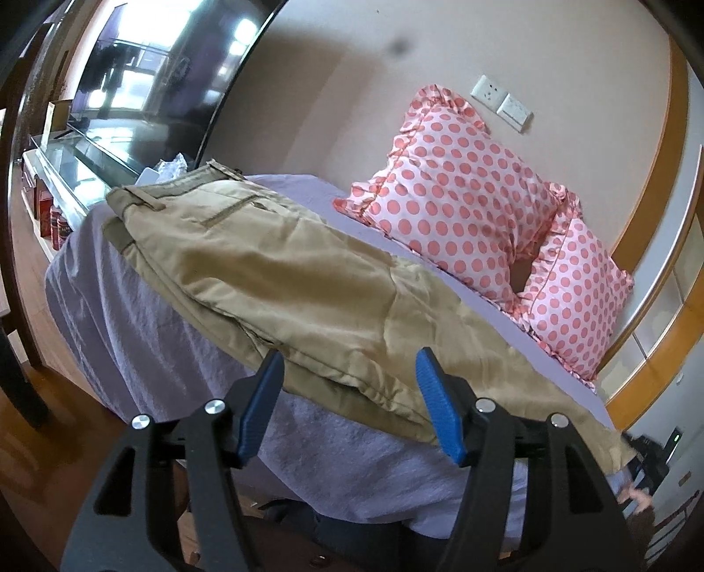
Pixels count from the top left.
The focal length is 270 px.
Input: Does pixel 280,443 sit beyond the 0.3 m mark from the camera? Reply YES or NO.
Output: NO
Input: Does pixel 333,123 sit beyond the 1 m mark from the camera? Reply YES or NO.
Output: NO
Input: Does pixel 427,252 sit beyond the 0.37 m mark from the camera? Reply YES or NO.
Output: YES
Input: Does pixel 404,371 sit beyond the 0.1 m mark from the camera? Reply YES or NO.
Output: YES
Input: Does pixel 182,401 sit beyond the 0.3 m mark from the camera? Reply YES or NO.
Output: NO
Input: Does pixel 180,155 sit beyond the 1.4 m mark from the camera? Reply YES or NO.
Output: NO
